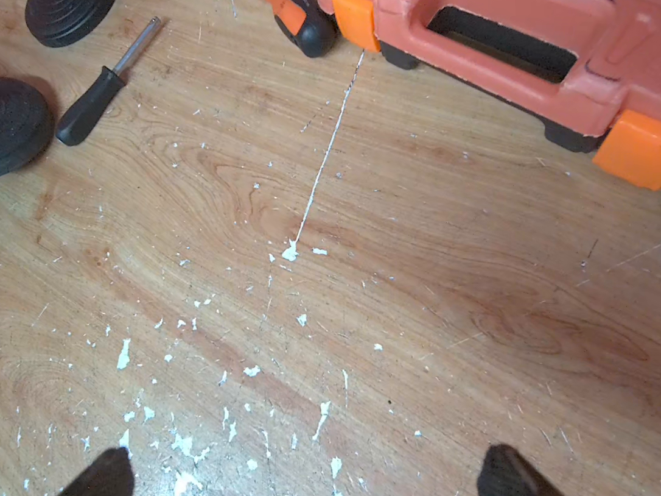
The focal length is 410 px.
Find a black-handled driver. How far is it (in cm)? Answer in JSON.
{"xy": [87, 109], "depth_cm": 37.5}
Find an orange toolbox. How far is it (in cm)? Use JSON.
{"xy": [660, 13], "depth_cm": 19.8}
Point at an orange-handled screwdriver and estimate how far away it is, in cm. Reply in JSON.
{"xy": [307, 25], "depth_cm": 29.9}
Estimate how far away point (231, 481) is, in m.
0.25
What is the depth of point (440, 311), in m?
0.24
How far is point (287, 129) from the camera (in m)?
0.32
